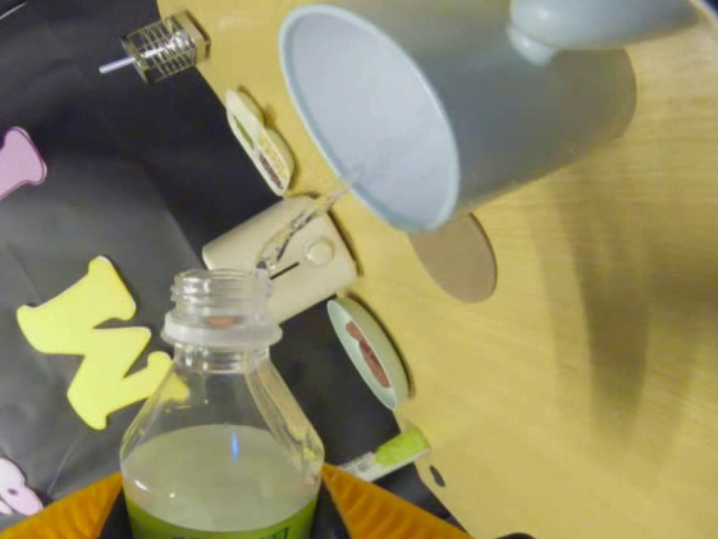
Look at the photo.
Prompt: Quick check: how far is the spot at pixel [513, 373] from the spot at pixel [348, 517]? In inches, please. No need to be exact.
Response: about 10 in

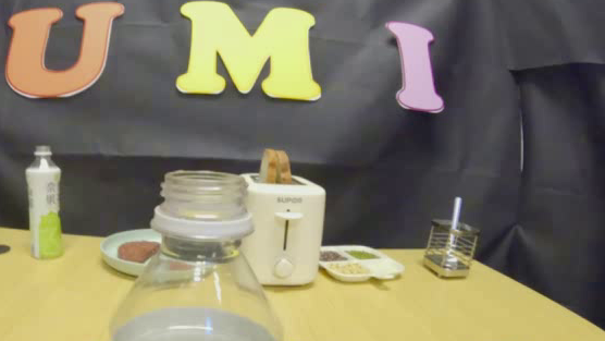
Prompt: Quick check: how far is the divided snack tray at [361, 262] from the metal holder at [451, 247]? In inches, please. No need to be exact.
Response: about 7 in

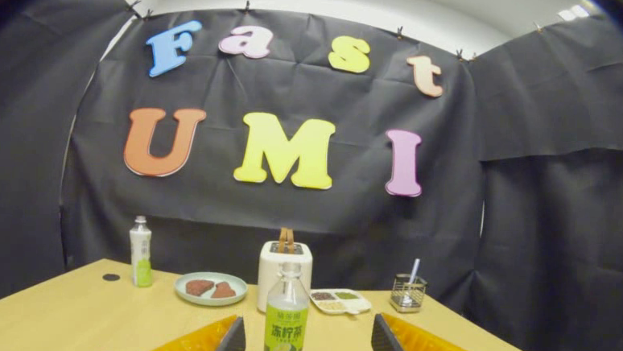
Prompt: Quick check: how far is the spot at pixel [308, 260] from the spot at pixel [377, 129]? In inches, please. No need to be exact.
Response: about 25 in

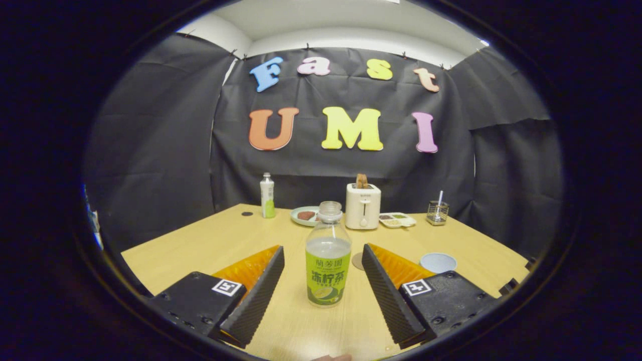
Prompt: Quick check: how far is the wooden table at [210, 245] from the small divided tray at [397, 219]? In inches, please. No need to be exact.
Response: about 26 in

